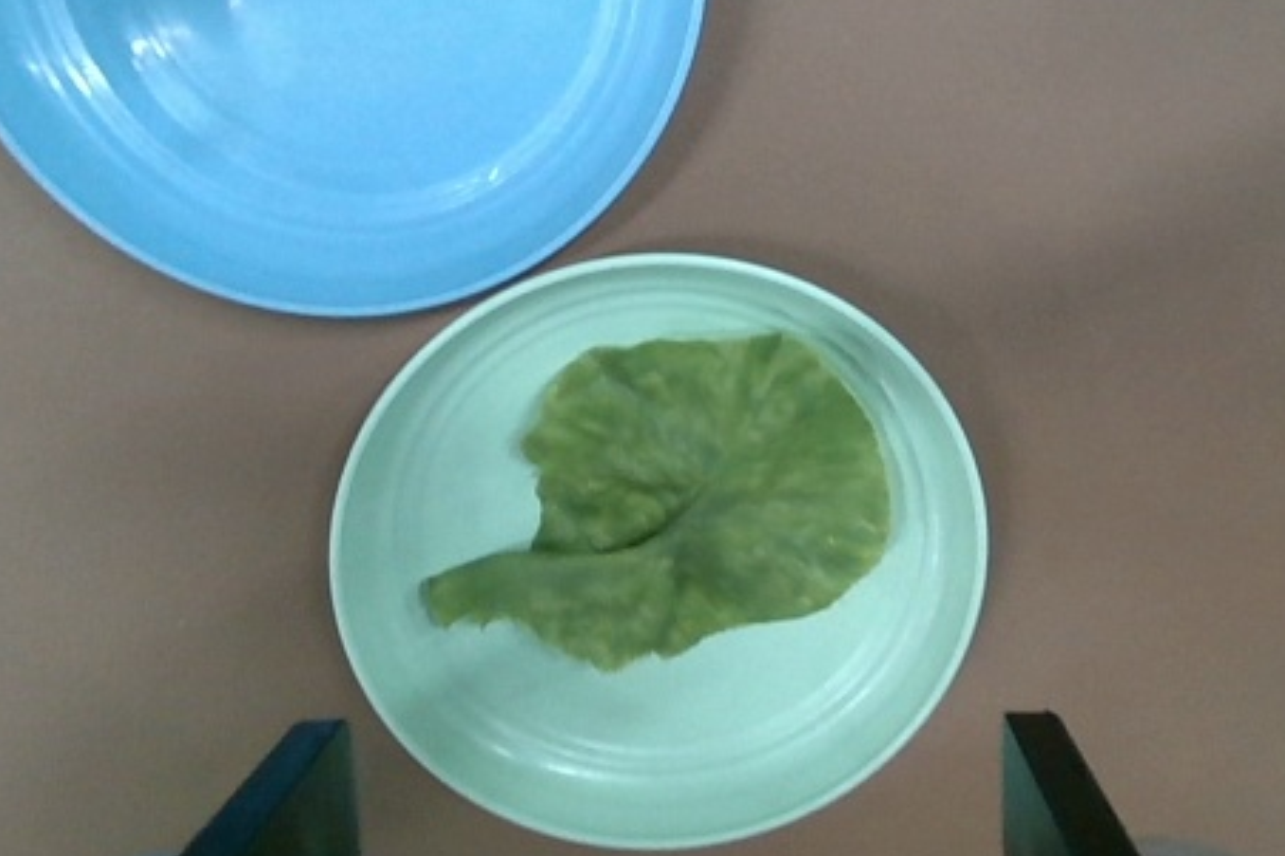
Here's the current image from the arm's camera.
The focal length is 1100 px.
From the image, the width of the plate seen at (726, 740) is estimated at 19 cm.
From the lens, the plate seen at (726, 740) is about 37 cm away.
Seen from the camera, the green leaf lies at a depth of 34 cm.
